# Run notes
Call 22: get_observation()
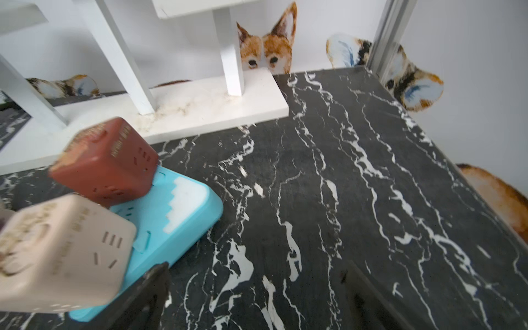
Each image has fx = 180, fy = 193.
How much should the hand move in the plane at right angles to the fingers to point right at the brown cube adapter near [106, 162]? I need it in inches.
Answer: 5.0 left / 0.9 up
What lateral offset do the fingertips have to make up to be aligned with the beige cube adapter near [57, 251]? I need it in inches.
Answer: 4.6 left
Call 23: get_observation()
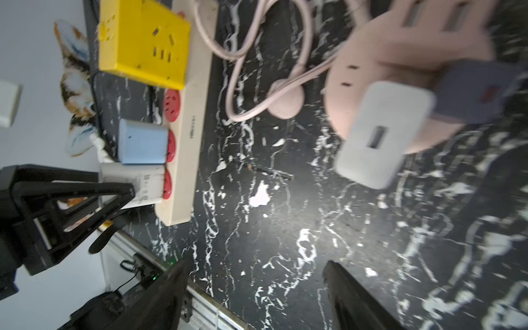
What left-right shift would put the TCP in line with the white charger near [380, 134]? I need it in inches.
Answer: 2.7 right
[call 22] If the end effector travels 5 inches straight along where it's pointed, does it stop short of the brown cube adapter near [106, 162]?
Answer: no
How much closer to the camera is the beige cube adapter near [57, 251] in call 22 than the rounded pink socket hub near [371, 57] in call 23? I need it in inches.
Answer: 1.5
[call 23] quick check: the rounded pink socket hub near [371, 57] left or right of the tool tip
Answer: right
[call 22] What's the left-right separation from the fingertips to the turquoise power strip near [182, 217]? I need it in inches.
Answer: 2.6 left
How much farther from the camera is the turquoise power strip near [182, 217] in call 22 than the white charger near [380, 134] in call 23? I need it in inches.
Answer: 2.3
